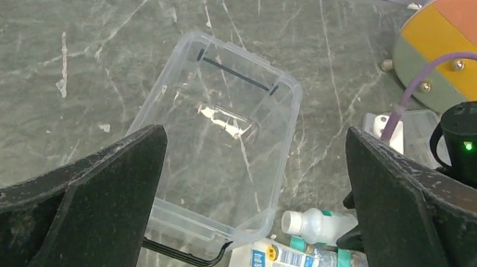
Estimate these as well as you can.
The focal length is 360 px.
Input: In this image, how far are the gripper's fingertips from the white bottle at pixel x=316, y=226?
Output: 35.6 cm.
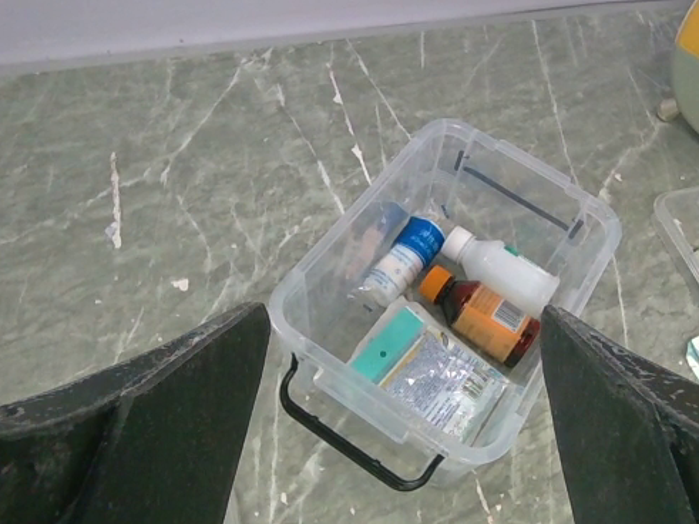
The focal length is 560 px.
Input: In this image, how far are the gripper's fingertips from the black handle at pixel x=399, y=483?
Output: 22.3 cm.
